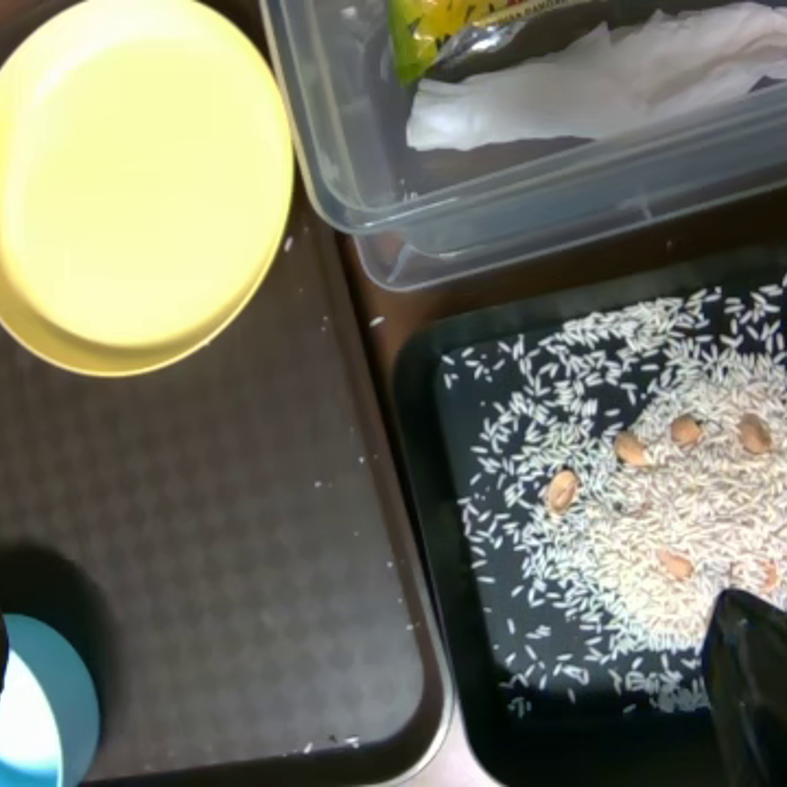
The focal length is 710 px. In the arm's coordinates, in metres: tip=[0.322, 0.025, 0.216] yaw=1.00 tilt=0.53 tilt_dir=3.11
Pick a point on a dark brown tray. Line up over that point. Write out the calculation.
Dark brown tray: pixel (193, 477)
Going straight down, the gripper lands at: (496, 482)
Gap right in the picture ~ -0.146 m
Gap up in the picture ~ -0.004 m
Picture right, in the arm's axes = (cos(yaw), sin(yaw)) = (cos(1.00), sin(1.00)) = (0.540, 0.841)
Picture up, in the arm's axes = (-sin(yaw), cos(yaw)) = (-0.841, 0.540)
Move = gap right * picture right + gap up * picture up = -0.146 * (0.540, 0.841) + (-0.004) * (-0.841, 0.540) = (-0.075, -0.125) m
Goal = tip + move = (0.322, 0.025) + (-0.075, -0.125) = (0.247, -0.100) m
Distance to move = sqrt((-0.075)**2 + (-0.125)**2) = 0.146 m
Already lined up (within 0.02 m)? 0.146 >= 0.02, so no
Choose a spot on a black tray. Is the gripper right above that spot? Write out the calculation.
Black tray: pixel (573, 742)
Going straight down, the gripper lands at: (496, 482)
Gap right in the picture ~ 0.033 m
Gap up in the picture ~ -0.108 m
Picture right, in the arm's axes = (cos(yaw), sin(yaw)) = (cos(1.00), sin(1.00)) = (0.540, 0.841)
Picture up, in the arm's axes = (-sin(yaw), cos(yaw)) = (-0.841, 0.540)
Move = gap right * picture right + gap up * picture up = 0.033 * (0.540, 0.841) + (-0.108) * (-0.841, 0.540) = (0.109, -0.031) m
Goal = tip + move = (0.322, 0.025) + (0.109, -0.031) = (0.431, -0.006) m
Distance to move = sqrt(0.109**2 + (-0.031)**2) = 0.113 m
Lined up (within 0.02 m)? 0.113 >= 0.02, so no
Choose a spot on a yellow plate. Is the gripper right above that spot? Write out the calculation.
Yellow plate: pixel (125, 182)
Going straight down, the gripper lands at: (496, 482)
Gap right in the picture ~ -0.184 m
Gap up in the picture ~ 0.144 m
Picture right, in the arm's axes = (cos(yaw), sin(yaw)) = (cos(1.00), sin(1.00)) = (0.540, 0.841)
Picture up, in the arm's axes = (-sin(yaw), cos(yaw)) = (-0.841, 0.540)
Move = gap right * picture right + gap up * picture up = -0.184 * (0.540, 0.841) + 0.144 * (-0.841, 0.540) = (-0.220, -0.077) m
Goal = tip + move = (0.322, 0.025) + (-0.220, -0.077) = (0.102, -0.052) m
Distance to move = sqrt((-0.220)**2 + (-0.077)**2) = 0.233 m
Lined up (within 0.02 m)? 0.233 >= 0.02, so no
